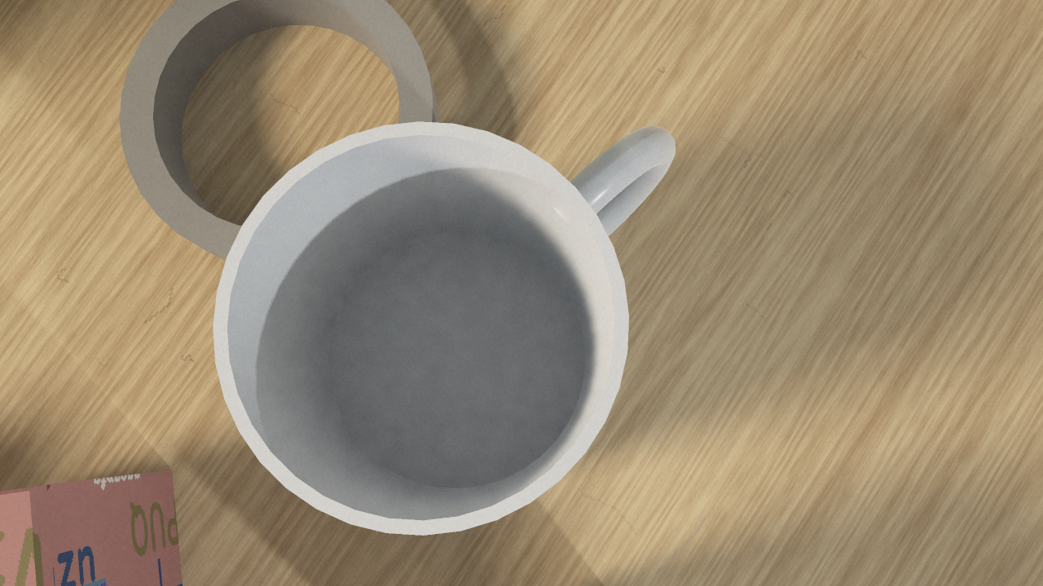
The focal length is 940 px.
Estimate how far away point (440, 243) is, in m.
0.305
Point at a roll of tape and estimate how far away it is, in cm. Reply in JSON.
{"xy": [192, 52], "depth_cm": 30.5}
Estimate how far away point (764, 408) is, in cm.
30.1
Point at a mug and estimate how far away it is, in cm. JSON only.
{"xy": [429, 321], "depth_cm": 30.2}
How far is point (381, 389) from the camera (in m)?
0.299
